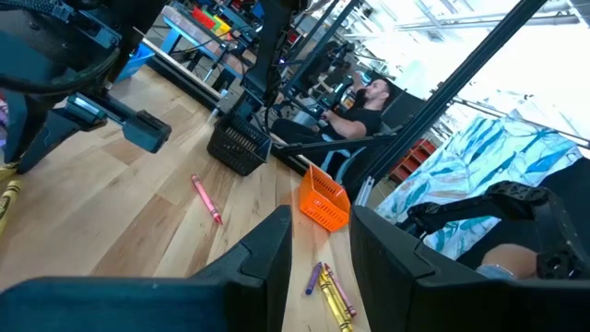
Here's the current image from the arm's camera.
Input: Which side of the yellow crayon at (326, 291), left or right as the camera sees it, would you poke so that it slides farther from the red crayon at (207, 202)?
Output: left
Input: Sideways bump of the red crayon at (207, 202) with the gripper: leading edge is left or right, camera view?
Output: left
